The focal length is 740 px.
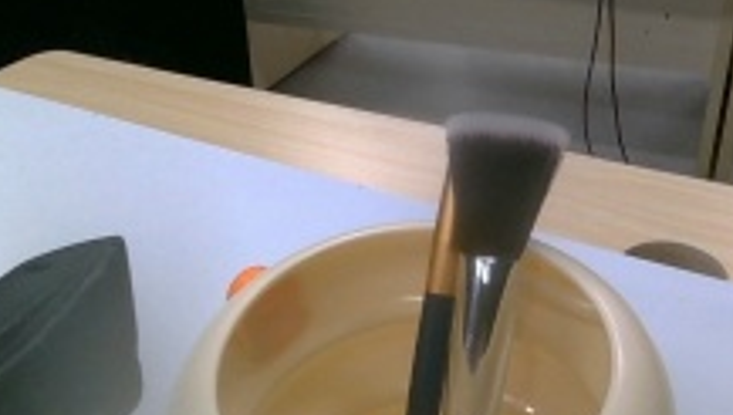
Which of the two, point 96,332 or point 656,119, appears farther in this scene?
point 656,119

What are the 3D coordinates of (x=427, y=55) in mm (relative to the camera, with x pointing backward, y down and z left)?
(-1932, -400, -165)

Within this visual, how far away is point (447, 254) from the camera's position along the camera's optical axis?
0.545 ft

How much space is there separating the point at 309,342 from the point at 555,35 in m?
1.369

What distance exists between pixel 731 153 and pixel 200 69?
104.6cm

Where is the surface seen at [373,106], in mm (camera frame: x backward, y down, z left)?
(-1890, -259, -22)

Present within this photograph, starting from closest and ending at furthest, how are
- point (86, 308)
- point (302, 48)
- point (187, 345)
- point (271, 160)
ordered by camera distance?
point (86, 308), point (187, 345), point (271, 160), point (302, 48)

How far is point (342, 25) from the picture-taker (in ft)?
5.501

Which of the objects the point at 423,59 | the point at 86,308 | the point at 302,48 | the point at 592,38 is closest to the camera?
the point at 86,308

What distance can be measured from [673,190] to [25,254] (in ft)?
1.073

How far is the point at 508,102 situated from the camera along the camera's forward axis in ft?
5.623

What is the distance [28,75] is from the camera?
0.598 m

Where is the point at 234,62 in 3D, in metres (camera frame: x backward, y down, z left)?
(-1.405, -0.273, 0.243)

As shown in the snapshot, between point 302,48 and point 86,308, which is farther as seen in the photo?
point 302,48

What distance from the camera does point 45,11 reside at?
1043 mm

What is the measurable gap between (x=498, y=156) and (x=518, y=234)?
0.058 ft

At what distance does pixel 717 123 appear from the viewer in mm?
1397

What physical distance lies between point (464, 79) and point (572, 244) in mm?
1512

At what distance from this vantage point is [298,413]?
19.0 cm

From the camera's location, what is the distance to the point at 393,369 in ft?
0.655

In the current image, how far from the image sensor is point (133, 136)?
0.446 metres

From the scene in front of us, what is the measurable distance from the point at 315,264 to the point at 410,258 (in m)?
0.024

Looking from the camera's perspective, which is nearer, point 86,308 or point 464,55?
point 86,308
